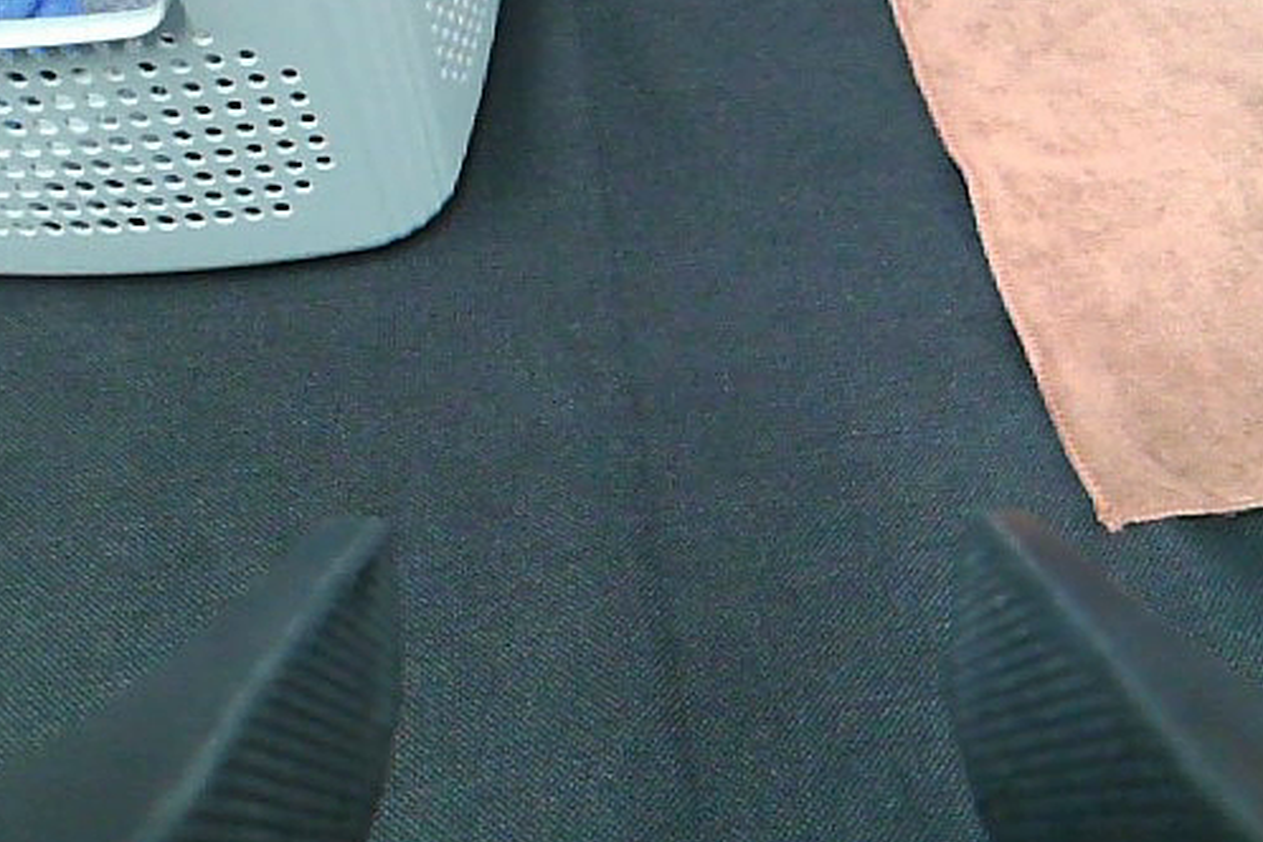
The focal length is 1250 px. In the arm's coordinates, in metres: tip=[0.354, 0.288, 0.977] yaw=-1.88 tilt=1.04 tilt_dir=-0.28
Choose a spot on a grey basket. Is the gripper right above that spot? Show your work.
Grey basket: pixel (277, 110)
Where the gripper would land: below the picture
Offset right in the picture ≈ -0.126 m
Offset up in the picture ≈ 0.237 m
Picture right, in the arm's axes = (cos(yaw), sin(yaw)) = (cos(-1.88), sin(-1.88)) = (-0.304, -0.953)
Picture up, in the arm's axes = (-sin(yaw), cos(yaw)) = (0.953, -0.304)
Move = offset right * picture right + offset up * picture up = -0.126 * (-0.304, -0.953) + 0.237 * (0.953, -0.304) = (0.264, 0.048) m
Goal = tip + move = (0.354, 0.288) + (0.264, 0.048) = (0.618, 0.336) m
Distance to move = sqrt(0.264^2 + 0.048^2) = 0.268 m
Lined up (within 0.02 m)? 0.268 >= 0.02, so no
